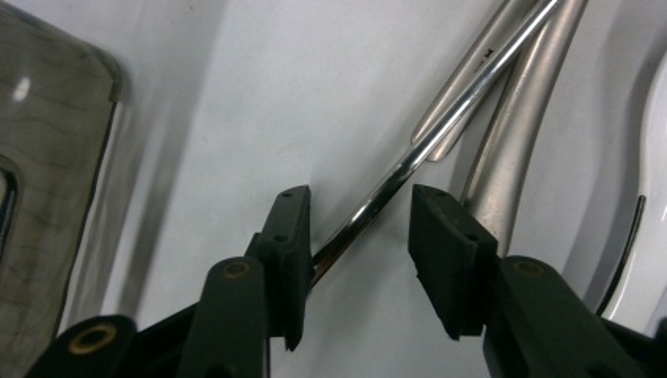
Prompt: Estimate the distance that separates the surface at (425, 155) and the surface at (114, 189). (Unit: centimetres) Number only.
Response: 11

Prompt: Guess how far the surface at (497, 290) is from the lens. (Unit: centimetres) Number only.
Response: 7

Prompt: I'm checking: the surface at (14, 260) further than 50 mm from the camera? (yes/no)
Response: yes

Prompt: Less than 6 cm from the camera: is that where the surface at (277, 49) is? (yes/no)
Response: no

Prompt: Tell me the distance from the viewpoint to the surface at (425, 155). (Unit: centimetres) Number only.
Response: 11

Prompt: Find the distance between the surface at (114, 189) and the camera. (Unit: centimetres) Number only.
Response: 12

